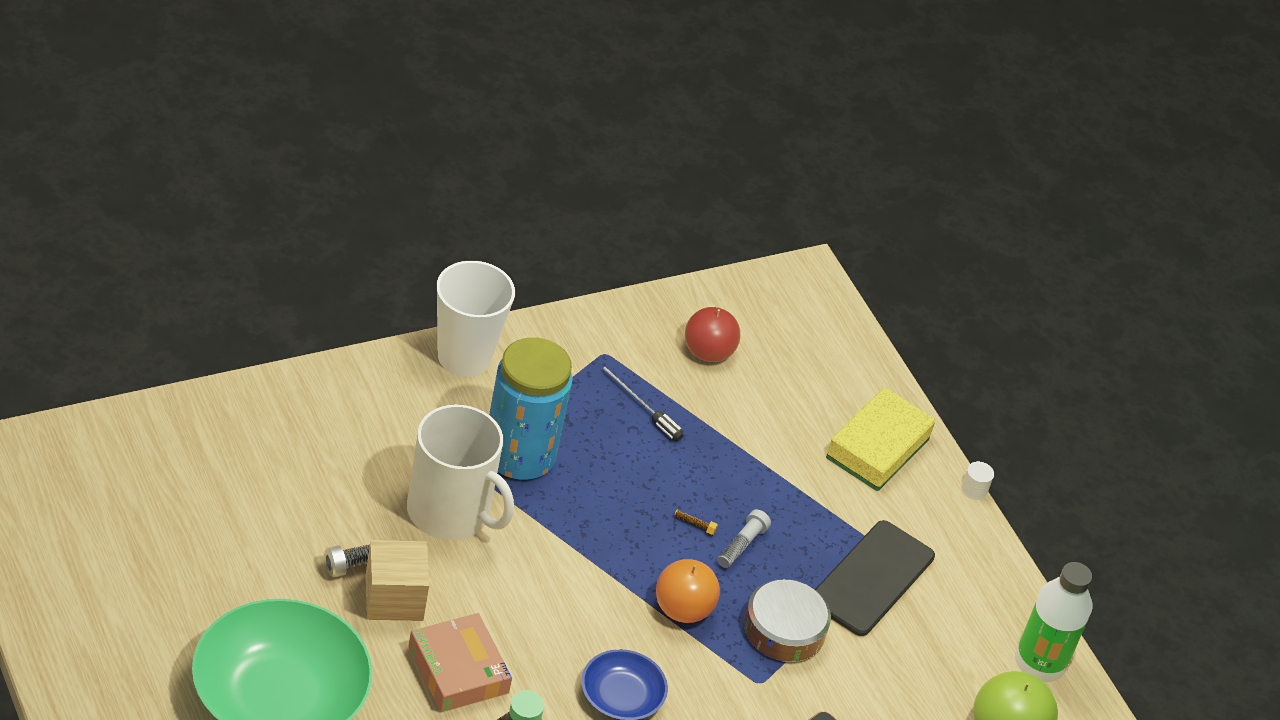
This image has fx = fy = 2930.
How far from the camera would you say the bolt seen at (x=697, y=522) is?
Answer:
~3.05 m
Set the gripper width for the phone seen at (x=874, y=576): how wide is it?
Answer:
~0.07 m
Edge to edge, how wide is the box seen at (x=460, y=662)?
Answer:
~0.08 m
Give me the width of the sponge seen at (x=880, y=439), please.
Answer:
~0.08 m
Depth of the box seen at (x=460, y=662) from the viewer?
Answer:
~2.86 m
